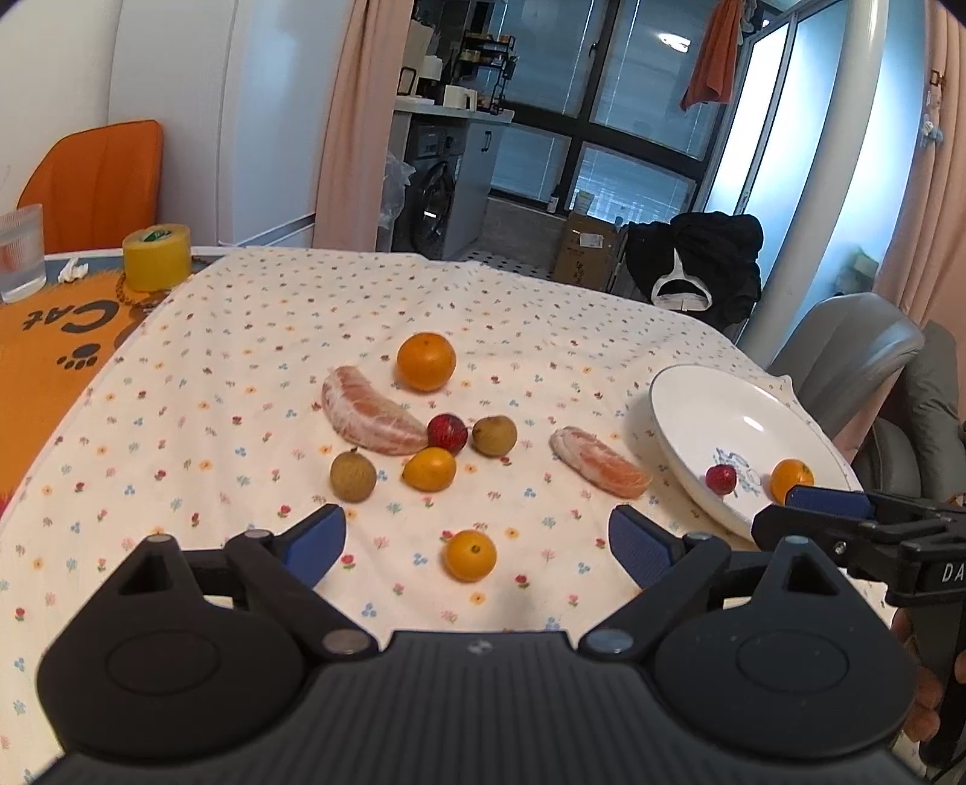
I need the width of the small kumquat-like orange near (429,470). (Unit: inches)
~1.1 inches
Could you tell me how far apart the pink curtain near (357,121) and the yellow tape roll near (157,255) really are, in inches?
~34.9 inches
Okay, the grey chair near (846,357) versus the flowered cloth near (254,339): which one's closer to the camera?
The flowered cloth
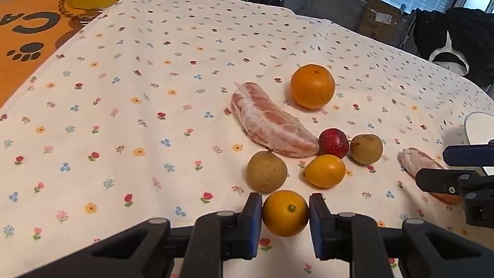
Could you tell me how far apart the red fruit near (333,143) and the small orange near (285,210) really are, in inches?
~4.2 inches
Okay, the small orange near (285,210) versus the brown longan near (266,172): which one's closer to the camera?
The small orange
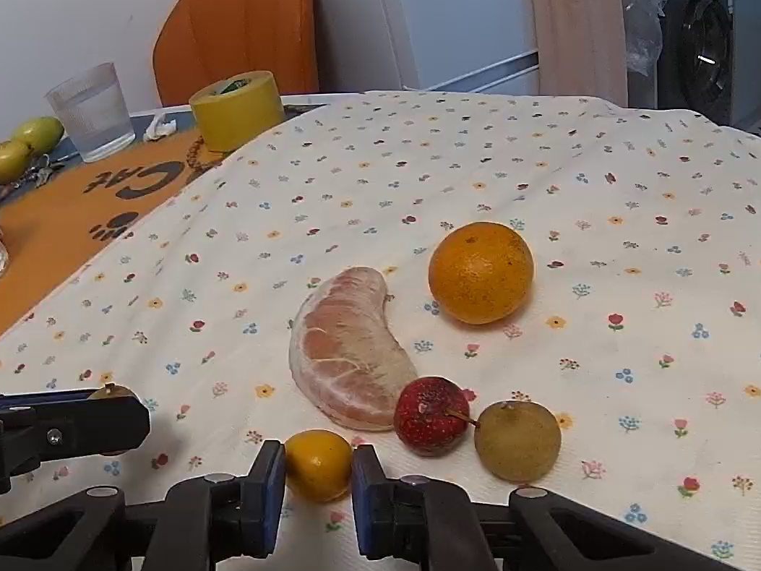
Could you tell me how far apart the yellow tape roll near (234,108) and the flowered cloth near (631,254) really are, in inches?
~13.4 inches
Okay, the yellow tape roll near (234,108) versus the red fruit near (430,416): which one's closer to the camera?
The red fruit
